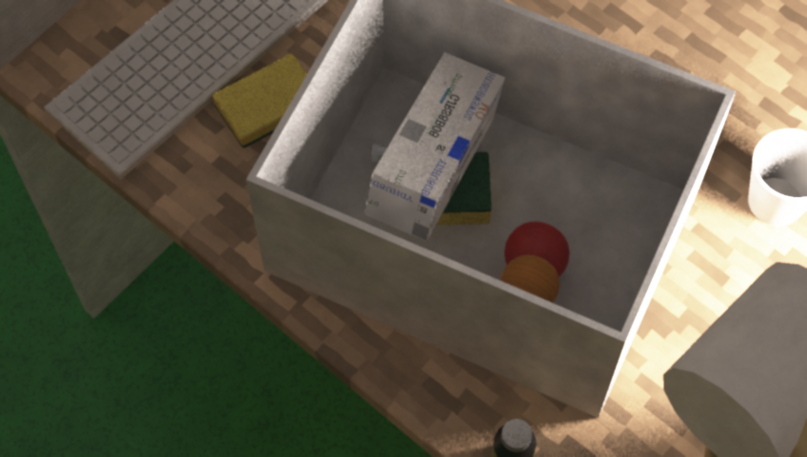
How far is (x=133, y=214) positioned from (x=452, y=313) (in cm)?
90.9

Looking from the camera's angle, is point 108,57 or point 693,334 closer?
point 693,334

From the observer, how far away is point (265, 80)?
5.867 ft

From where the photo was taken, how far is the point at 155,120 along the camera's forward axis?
5.823 ft

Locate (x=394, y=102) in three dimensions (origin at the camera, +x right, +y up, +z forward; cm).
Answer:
(-1.1, 14.7, 180.2)

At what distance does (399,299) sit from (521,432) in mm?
191

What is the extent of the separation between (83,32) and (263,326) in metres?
0.75

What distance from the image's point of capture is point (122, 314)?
247.1 cm

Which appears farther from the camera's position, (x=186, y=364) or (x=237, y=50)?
(x=186, y=364)

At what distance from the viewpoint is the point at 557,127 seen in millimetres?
1760

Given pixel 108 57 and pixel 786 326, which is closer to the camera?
pixel 786 326

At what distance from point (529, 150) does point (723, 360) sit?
2.390 feet

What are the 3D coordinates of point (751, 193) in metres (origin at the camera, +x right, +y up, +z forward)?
(0.387, 0.039, 1.717)

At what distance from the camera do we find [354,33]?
1642 mm

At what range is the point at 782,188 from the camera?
1752mm

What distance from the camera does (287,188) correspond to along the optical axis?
163.9 centimetres

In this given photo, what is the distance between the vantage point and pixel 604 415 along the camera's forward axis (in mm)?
1640
